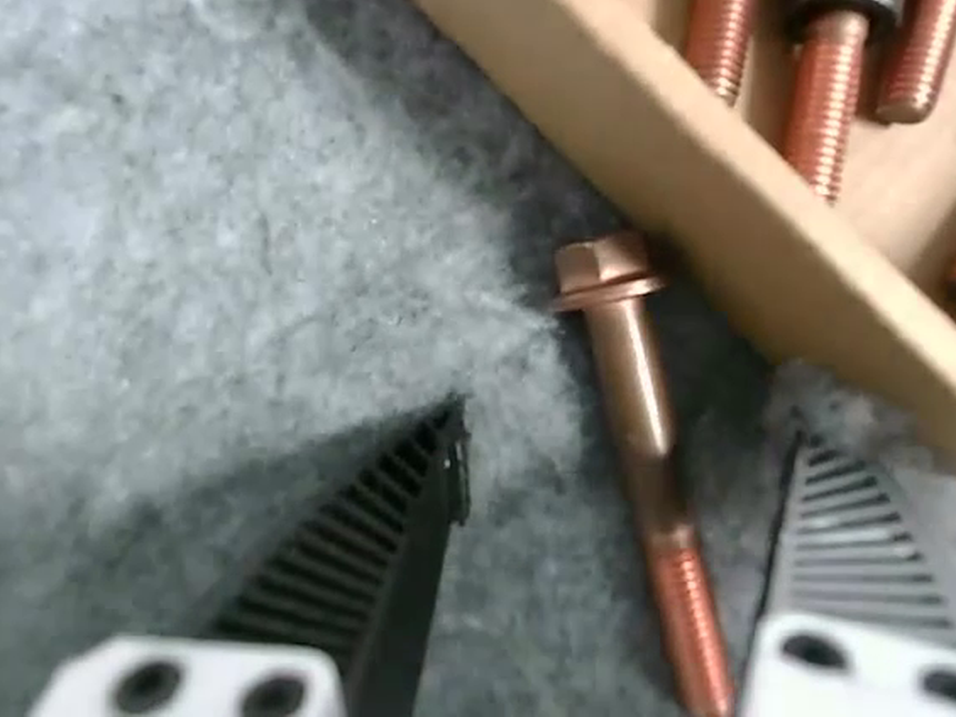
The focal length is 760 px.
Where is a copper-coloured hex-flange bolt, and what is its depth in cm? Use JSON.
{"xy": [606, 278], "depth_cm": 10.5}
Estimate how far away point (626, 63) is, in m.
0.079
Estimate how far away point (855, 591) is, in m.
0.082
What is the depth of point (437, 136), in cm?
11.6
